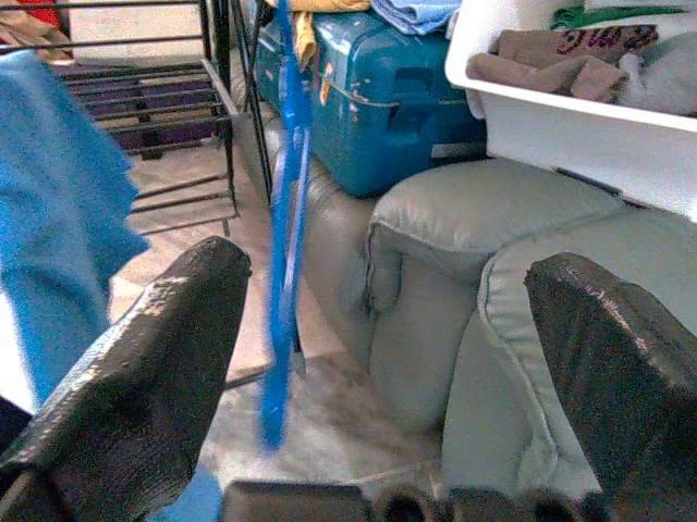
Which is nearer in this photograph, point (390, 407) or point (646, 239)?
point (646, 239)

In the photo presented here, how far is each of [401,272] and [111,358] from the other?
2.007 ft

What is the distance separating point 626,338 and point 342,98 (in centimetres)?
66.8

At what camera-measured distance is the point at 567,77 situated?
21.14 inches

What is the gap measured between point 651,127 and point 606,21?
23.6 centimetres

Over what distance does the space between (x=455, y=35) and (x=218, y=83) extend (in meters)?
0.54

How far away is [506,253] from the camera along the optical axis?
18.41 inches

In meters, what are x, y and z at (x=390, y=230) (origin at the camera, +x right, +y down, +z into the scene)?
(0.055, -0.037, 0.599)

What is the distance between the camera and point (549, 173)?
0.61 meters

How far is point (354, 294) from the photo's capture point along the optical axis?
0.76 meters

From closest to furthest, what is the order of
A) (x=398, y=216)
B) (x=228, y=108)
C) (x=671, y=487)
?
(x=671, y=487) < (x=398, y=216) < (x=228, y=108)

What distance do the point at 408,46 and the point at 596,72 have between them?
0.26 metres

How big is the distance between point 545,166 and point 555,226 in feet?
0.54

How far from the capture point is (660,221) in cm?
50.7

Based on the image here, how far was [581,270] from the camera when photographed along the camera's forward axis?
8.7cm

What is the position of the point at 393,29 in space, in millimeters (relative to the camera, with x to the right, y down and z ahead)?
(67, -348, 675)

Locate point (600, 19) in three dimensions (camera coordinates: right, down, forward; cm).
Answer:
(35.0, -33.3, 61.8)

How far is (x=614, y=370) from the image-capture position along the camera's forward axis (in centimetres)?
7.1

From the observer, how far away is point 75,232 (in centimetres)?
25.0

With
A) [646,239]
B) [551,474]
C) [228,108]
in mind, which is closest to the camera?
[551,474]

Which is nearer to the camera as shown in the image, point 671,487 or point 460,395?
point 671,487

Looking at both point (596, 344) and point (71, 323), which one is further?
point (71, 323)

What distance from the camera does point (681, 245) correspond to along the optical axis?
1.543 ft
